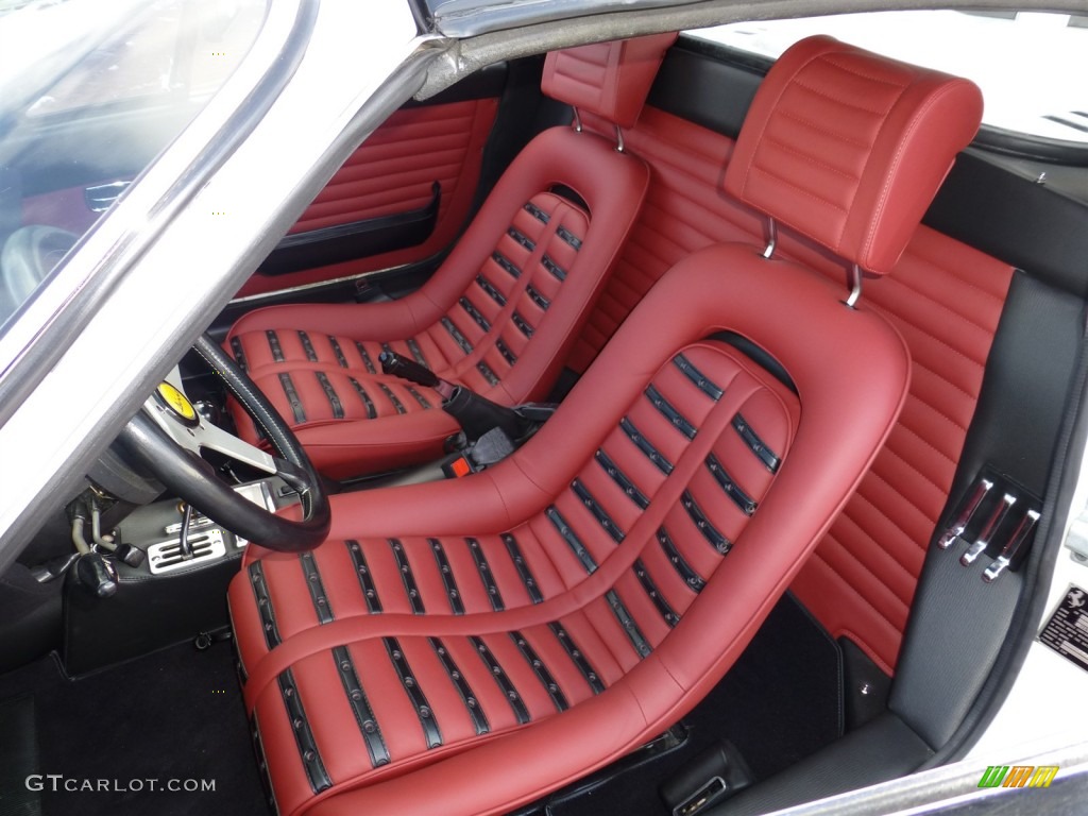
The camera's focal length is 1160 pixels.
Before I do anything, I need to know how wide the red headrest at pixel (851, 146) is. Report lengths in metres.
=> 0.26
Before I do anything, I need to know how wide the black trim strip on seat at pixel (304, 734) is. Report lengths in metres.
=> 0.02
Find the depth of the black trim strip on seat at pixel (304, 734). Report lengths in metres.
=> 1.33
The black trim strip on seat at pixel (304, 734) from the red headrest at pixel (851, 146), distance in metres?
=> 0.89
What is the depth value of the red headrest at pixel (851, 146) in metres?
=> 1.25
